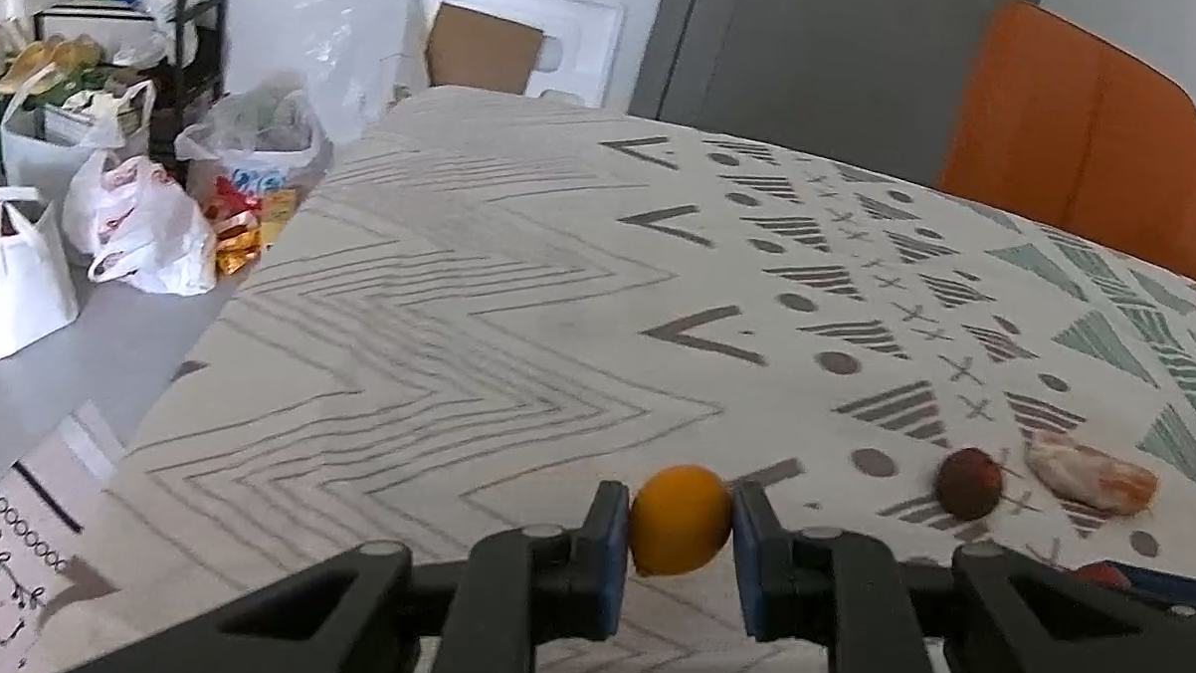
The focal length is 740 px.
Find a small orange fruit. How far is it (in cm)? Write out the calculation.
Position in the image: (683, 506)
Edge pixels: (680, 466), (680, 573)
Size in pixels = 573 - 466 = 107 px
True size ≈ 2.0 cm
Depth = focal length × true size / size in pixels = 740 × 2.0 / 107 = 13.8 cm
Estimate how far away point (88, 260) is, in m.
1.047
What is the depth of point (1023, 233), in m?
0.499
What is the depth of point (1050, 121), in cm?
73.8
